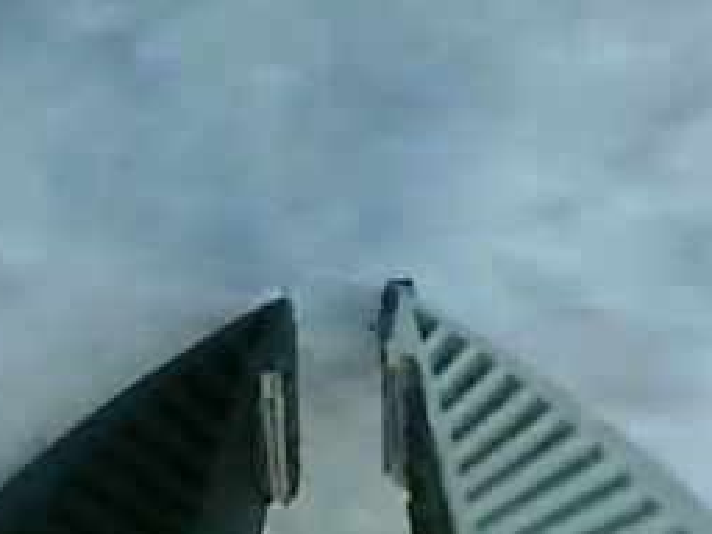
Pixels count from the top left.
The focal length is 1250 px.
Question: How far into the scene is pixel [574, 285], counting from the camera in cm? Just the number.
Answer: 12.8

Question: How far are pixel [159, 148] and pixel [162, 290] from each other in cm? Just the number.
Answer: 1.6

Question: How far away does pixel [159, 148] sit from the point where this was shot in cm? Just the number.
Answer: 12.0

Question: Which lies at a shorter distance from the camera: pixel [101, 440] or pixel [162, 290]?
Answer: pixel [101, 440]

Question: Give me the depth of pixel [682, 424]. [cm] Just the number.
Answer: 13.6

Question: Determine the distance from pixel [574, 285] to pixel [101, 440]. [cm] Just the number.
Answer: 5.0

